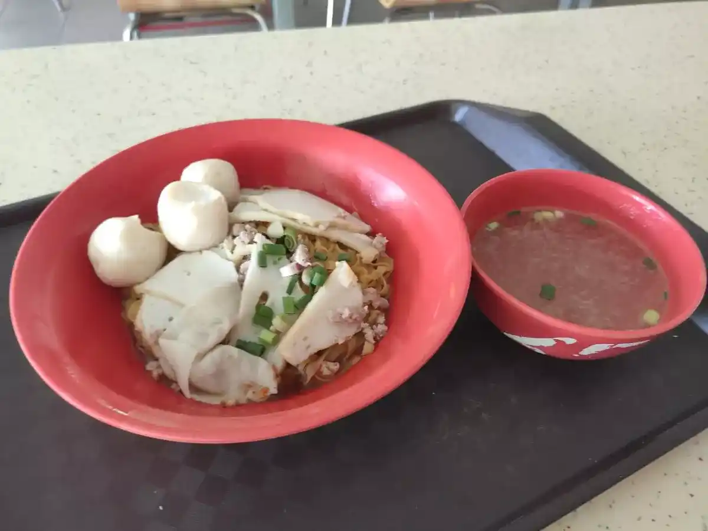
Query: Which sits further from the lens, the bowl rim near (264,420) or the surface at (622,279)?
Result: surface at (622,279)
Query: Work out whether the surface at (489,209) or the surface at (398,438) is the more distant one.
Result: surface at (489,209)
Query: Find the depth of the surface at (39,452). Answer in centimetres. Roughly is fine. Just the number.
Result: 41
